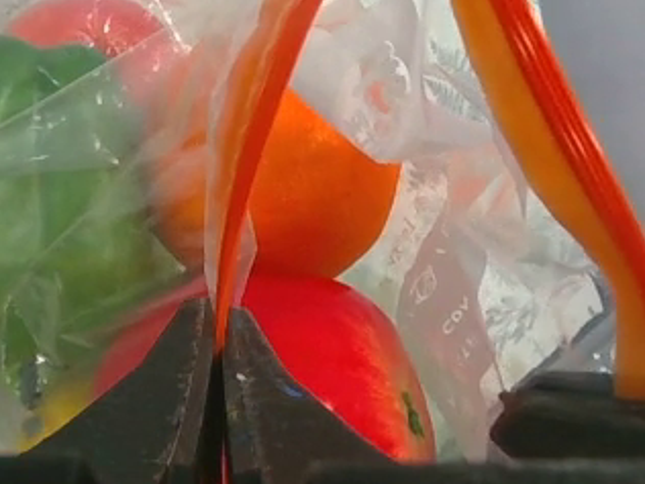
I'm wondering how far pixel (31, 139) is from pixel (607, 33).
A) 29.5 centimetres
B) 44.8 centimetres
B

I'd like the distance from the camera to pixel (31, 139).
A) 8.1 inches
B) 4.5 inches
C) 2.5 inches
A

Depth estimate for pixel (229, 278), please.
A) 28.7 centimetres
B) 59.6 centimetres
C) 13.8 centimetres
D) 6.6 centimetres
C

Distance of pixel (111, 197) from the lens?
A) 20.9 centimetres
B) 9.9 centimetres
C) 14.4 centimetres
A

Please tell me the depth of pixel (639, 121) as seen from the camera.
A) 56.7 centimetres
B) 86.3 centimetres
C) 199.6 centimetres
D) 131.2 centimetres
A

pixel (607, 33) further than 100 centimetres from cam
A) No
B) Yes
A

